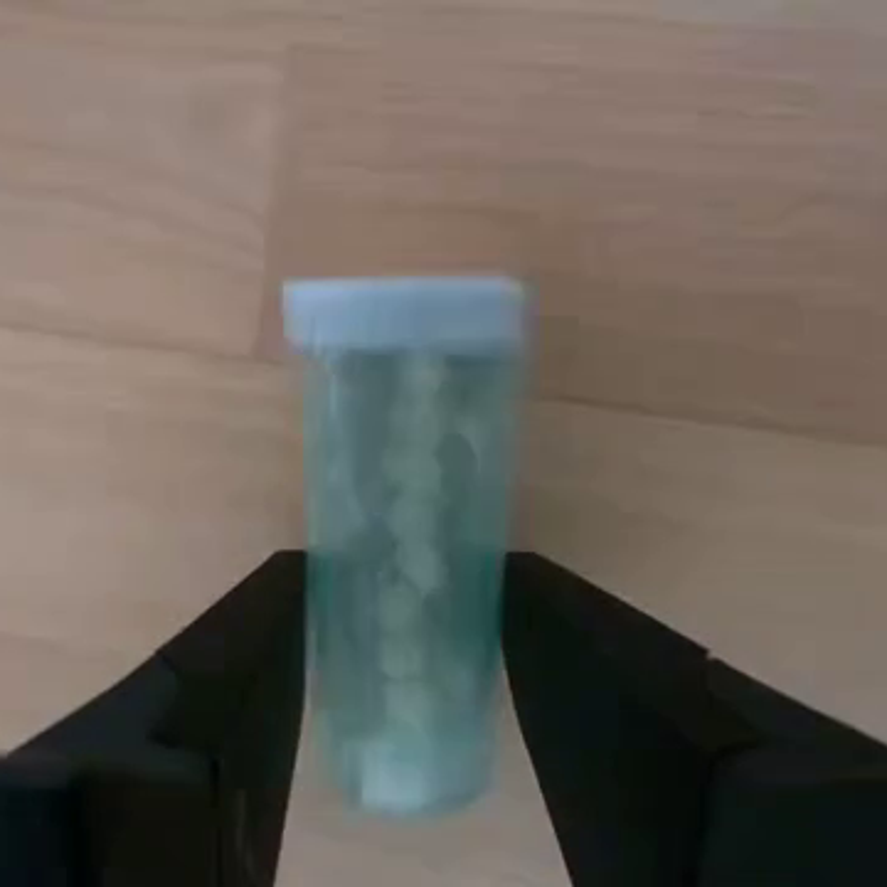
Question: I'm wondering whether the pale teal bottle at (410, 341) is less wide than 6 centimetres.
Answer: Yes

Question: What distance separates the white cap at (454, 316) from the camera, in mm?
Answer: 96 millimetres

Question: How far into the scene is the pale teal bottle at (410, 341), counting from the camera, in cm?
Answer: 9.6 centimetres

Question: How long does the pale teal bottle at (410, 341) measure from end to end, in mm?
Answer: 71 millimetres

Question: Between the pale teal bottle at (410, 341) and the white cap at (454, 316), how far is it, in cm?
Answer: 0.6 centimetres

